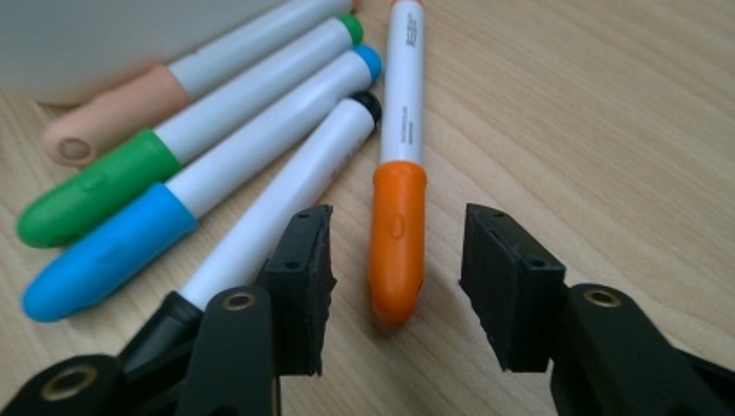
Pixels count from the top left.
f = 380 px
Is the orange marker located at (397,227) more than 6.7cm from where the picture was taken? yes
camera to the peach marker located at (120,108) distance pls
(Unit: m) about 0.124m
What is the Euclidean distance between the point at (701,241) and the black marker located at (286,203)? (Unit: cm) about 13.7cm
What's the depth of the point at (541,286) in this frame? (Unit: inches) about 2.7in
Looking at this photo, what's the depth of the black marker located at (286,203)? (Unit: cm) about 11.4cm
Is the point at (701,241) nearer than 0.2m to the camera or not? yes
